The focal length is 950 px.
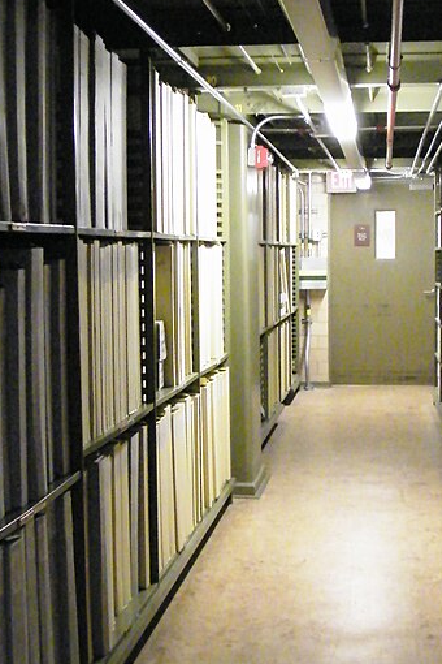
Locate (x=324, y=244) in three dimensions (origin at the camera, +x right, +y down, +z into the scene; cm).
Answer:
(110, -93, 1011)

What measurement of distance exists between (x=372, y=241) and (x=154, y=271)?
699 centimetres

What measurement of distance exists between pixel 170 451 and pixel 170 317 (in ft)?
1.70

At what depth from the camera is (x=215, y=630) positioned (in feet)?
11.2

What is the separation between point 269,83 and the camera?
457 cm

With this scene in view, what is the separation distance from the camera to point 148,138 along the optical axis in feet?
10.8

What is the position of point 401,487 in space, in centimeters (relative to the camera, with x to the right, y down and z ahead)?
(104, 90, 549)

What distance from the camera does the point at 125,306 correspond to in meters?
3.09

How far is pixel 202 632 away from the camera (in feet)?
11.2

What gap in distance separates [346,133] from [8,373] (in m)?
3.59

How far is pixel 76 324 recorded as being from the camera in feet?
8.22

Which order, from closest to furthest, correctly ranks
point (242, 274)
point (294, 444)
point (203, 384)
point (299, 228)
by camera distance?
point (203, 384)
point (242, 274)
point (294, 444)
point (299, 228)

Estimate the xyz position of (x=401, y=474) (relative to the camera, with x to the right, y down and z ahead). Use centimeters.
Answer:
(111, 87, 582)

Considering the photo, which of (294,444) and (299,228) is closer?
(294,444)

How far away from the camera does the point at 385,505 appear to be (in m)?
5.10

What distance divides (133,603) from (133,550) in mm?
184

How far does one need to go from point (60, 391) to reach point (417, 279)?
316 inches

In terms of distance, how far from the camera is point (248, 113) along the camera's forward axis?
206 inches

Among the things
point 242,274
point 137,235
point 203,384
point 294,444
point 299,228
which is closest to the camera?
point 137,235

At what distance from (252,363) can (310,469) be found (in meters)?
1.02

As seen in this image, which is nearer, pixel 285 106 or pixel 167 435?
pixel 167 435

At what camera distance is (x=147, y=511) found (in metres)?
3.36

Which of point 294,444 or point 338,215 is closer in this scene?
point 294,444
